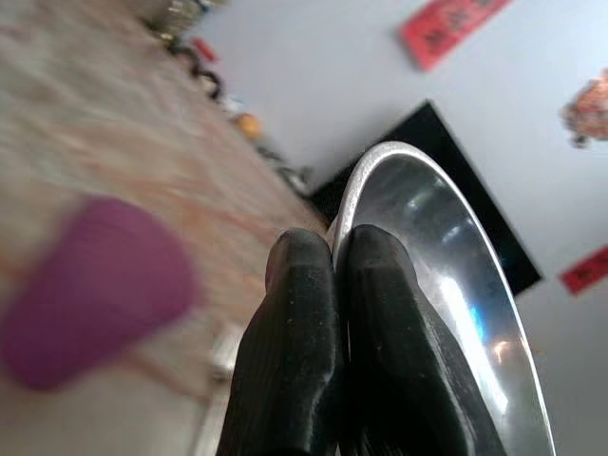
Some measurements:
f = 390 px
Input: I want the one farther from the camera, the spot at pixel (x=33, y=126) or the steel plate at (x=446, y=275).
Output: spot at pixel (x=33, y=126)
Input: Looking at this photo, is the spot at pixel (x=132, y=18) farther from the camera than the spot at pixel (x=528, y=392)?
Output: yes
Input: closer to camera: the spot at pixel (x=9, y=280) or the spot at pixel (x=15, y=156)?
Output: spot at pixel (x=9, y=280)
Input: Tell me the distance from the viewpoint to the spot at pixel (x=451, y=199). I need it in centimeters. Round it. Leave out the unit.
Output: 19
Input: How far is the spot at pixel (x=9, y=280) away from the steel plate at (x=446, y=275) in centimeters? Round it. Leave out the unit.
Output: 24
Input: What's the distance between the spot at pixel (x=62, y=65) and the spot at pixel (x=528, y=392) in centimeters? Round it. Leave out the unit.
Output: 53
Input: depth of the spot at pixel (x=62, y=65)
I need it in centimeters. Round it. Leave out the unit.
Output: 43
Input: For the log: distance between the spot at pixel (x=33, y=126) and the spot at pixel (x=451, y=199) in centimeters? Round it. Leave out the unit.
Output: 34
